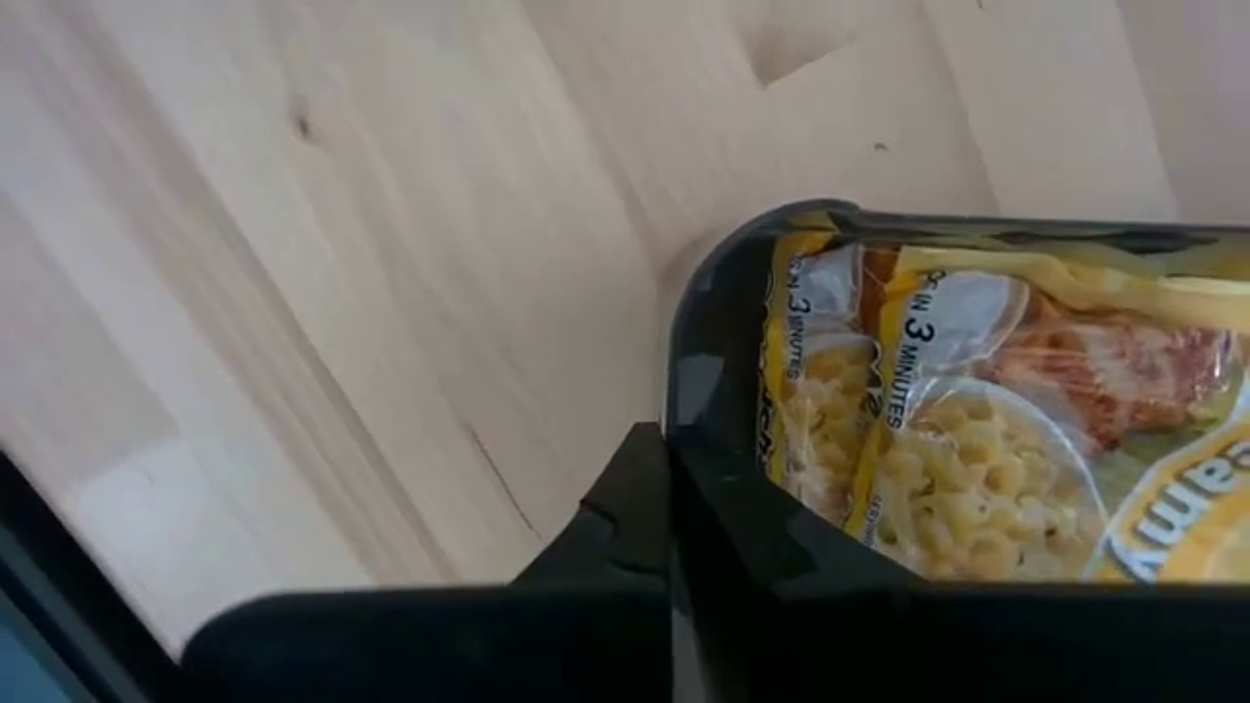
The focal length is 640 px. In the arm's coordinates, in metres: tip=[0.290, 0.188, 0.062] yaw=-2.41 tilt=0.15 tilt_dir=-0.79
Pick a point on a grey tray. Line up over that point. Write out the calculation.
Grey tray: at (727, 372)
Spot straight below the gripper: (660, 365)
Error right in the image ≈ 0.018 m
Error up in the image ≈ 0.000 m
Image right, in the arm's axes = (cos(yaw), sin(yaw)) = (cos(-2.41), sin(-2.41)) = (-0.744, -0.668)
Image up, in the arm's axes = (-sin(yaw), cos(yaw)) = (0.668, -0.744)
Move = error right × image right + error up × image up = 0.018 × (-0.744, -0.668) + 0.000 × (0.668, -0.744) = (-0.013, -0.012) m
Goal = tip + move = (0.290, 0.188) + (-0.013, -0.012) = (0.277, 0.176) m
Distance to move = √((-0.013)² + (-0.012)²) = 0.018 m
Already lined up (within 0.02 m)? 0.018 < 0.02, so yes
